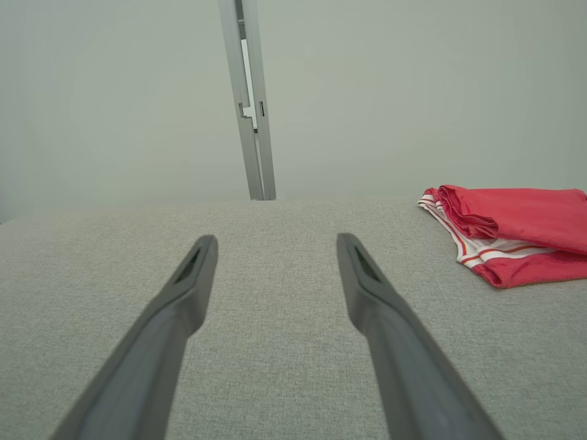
the spot at (319, 401) camera depth ... 21 cm.
depth separation the spot at (187, 293) to the spot at (581, 387) ... 13 cm.
additional distance the spot at (84, 109) beyond the spot at (338, 401) ... 57 cm.
point-to-point distance the spot at (361, 120)–the spot at (319, 401) ... 66 cm.
lens-to-spot at (366, 165) distance ... 79 cm.
camera range to the spot at (361, 120) ... 74 cm.
measured distance the spot at (581, 387) to the spot at (338, 401) ... 17 cm.
est. distance the spot at (84, 109) to the spot at (366, 165) ... 78 cm.
